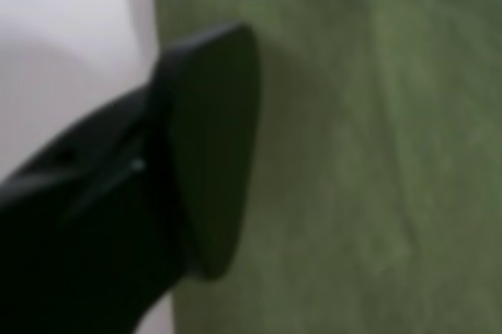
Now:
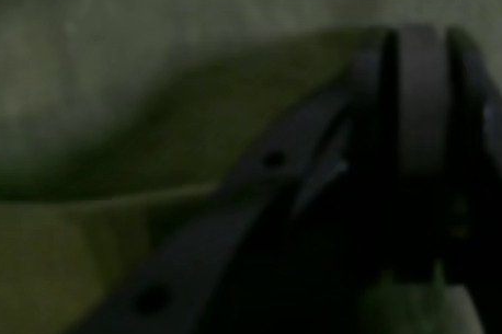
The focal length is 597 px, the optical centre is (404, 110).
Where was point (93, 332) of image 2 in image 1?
on the gripper
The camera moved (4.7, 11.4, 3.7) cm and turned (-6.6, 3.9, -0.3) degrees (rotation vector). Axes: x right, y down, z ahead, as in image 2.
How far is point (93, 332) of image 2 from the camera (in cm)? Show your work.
Same point in image 1: it moves with the camera, so can't triangulate
Estimated depth ≈ 5.8 cm
